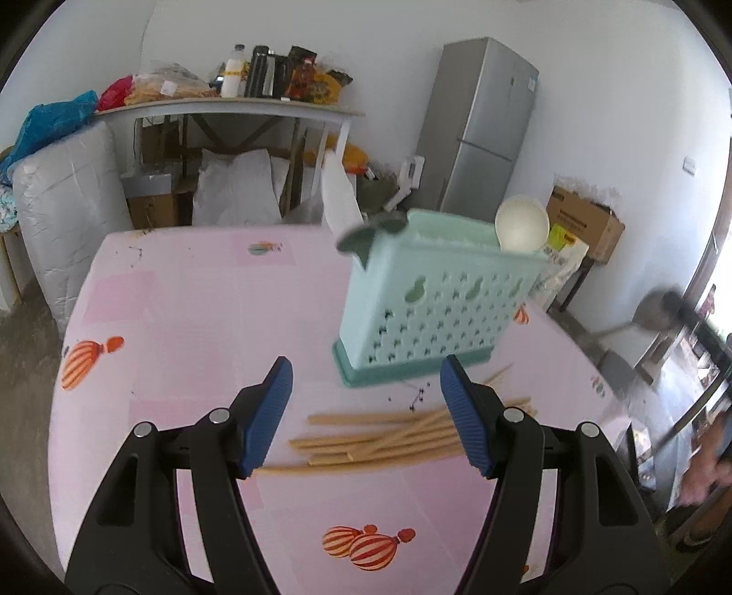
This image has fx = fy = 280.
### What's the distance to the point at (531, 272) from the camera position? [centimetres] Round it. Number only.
23

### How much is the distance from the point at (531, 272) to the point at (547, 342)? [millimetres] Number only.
211

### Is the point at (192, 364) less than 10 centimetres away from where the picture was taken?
Nope

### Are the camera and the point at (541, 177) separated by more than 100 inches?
Nope

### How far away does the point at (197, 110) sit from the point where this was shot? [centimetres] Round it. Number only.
68

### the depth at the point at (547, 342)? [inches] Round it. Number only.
15

